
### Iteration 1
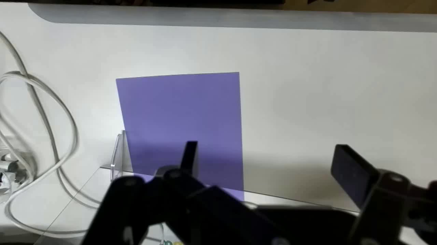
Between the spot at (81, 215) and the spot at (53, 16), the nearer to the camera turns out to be the spot at (53, 16).
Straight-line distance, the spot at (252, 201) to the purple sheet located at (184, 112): 0.28 m.
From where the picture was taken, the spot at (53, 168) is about 0.58 m away.
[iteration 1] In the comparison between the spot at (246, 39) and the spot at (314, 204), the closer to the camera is the spot at (246, 39).
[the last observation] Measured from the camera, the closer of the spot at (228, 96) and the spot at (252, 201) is the spot at (228, 96).

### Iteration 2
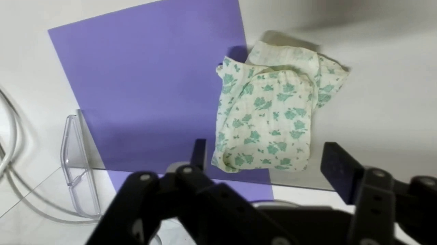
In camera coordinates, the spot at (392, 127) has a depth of 0.35 m.
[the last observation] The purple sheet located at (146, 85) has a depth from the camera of 0.36 m.
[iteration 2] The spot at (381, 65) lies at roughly 0.32 m from the camera.
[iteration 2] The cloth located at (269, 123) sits 0.33 m from the camera.
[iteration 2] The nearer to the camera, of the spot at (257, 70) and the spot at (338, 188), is the spot at (338, 188).
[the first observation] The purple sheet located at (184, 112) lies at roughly 0.55 m from the camera.
